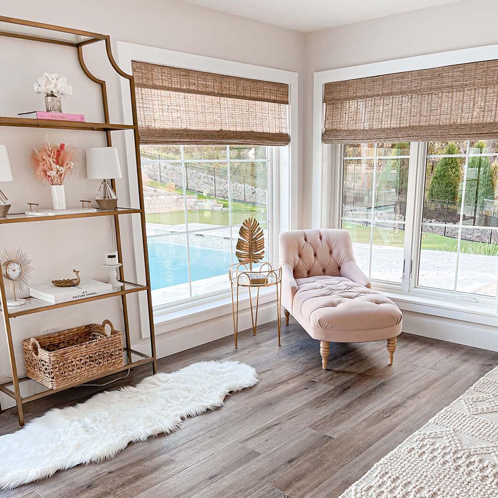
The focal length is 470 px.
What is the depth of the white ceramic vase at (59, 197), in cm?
267.4
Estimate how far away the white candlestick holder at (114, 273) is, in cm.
298.8
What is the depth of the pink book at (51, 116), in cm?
249.2
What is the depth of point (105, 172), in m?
2.826
